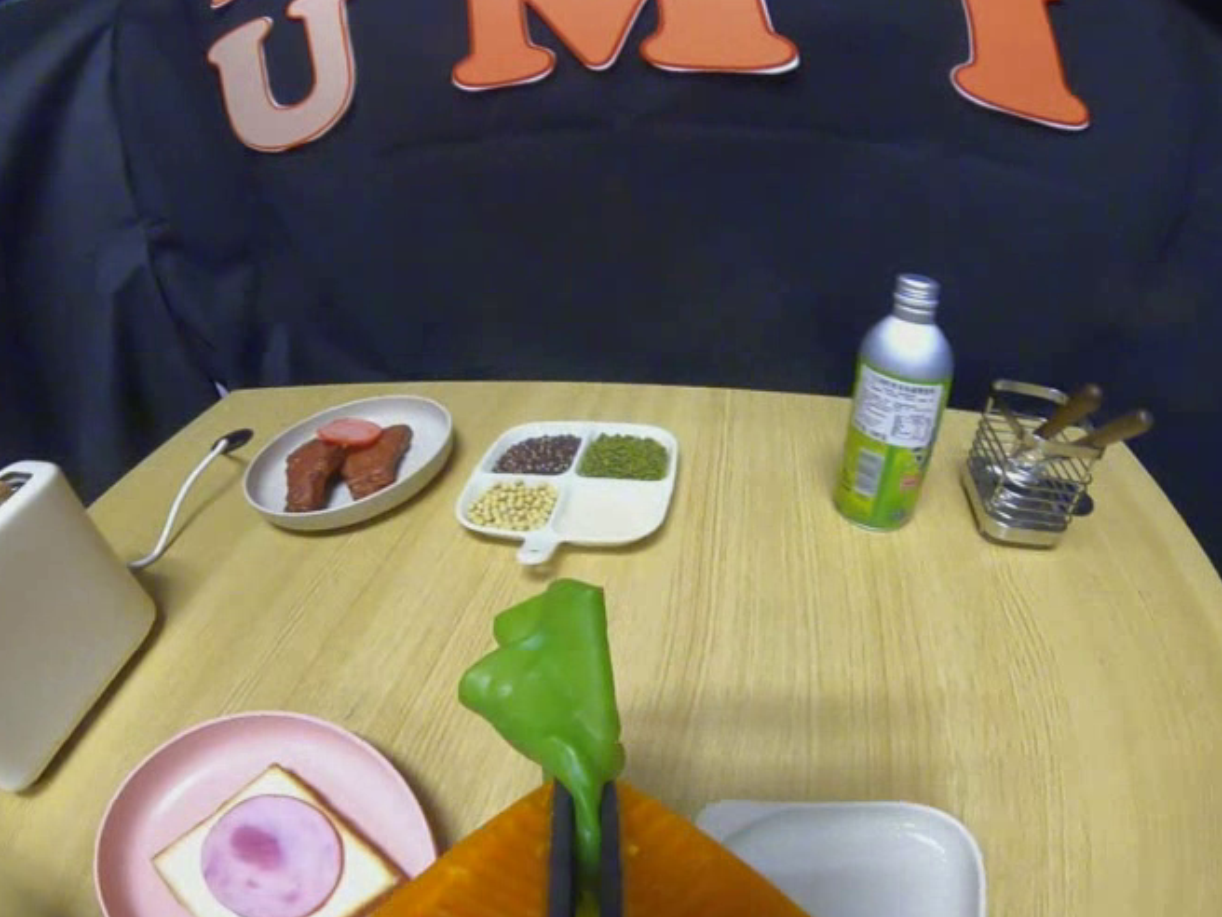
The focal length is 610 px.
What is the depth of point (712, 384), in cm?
70.0
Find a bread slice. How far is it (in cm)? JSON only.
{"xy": [369, 876], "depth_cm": 21.5}
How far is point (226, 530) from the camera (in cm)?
48.7
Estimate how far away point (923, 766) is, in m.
0.26
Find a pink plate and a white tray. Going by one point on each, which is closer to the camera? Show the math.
Pink plate: at (203, 765), depth ≈ 26.4 cm
White tray: at (610, 509), depth ≈ 43.8 cm
Depths: 26.4 < 43.8
Answer: pink plate
